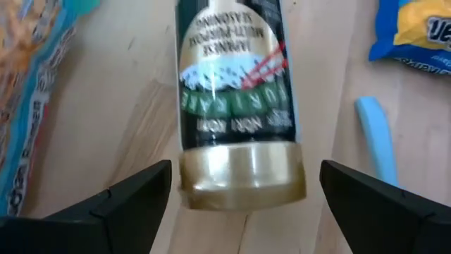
Q: The gold lid at column 242, row 175 sideways from the fingers: how far (mm)?
A: Left by 5 millimeters.
